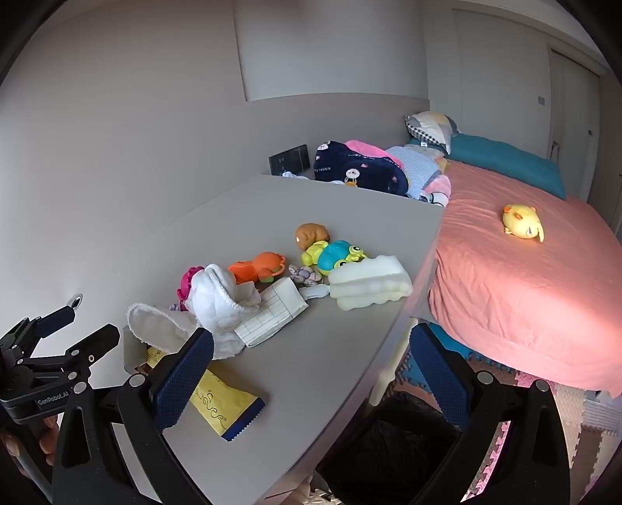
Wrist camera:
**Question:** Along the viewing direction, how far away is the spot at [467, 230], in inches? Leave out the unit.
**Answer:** 30.7

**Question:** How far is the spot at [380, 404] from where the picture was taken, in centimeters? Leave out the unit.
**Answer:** 60.4

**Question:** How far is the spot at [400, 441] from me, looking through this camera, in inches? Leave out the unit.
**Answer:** 23.9

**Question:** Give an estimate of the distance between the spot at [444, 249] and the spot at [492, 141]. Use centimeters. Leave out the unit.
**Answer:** 147.8

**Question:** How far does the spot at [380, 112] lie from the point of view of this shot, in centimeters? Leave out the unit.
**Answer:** 112.9

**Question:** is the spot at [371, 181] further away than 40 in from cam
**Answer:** no

